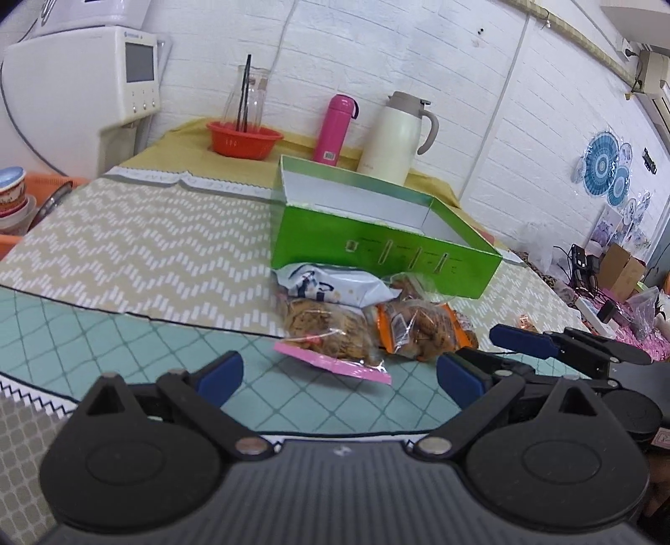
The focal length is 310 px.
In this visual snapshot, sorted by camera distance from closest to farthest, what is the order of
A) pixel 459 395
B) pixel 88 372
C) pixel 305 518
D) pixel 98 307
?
pixel 305 518, pixel 459 395, pixel 88 372, pixel 98 307

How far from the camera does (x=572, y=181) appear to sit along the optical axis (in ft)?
3.222

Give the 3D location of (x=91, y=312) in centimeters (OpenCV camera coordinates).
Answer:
(-18.9, 2.6, 17.4)

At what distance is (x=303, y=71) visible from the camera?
0.661 m

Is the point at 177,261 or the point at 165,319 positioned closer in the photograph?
the point at 165,319

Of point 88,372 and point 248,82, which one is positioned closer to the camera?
point 88,372

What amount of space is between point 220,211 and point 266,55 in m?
0.532

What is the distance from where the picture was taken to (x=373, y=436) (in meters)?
0.180

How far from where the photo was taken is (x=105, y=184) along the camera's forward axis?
0.335m

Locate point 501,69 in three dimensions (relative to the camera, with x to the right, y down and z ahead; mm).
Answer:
(481, -646, 714)

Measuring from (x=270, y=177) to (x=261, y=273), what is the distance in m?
0.318

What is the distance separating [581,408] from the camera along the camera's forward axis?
67mm

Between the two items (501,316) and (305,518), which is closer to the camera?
(305,518)

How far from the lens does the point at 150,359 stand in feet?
0.556

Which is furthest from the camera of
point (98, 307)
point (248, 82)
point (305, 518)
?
point (248, 82)

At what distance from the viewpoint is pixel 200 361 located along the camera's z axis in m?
0.185

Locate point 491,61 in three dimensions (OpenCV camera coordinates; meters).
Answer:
(0.443, -0.657, 0.697)

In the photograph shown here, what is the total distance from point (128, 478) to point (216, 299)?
20.9 centimetres

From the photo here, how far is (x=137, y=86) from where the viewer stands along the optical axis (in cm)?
46.3

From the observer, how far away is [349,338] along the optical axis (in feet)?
0.678

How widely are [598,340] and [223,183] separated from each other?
519 millimetres

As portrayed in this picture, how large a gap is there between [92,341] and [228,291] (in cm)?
12.4

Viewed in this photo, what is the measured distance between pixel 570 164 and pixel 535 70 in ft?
1.367
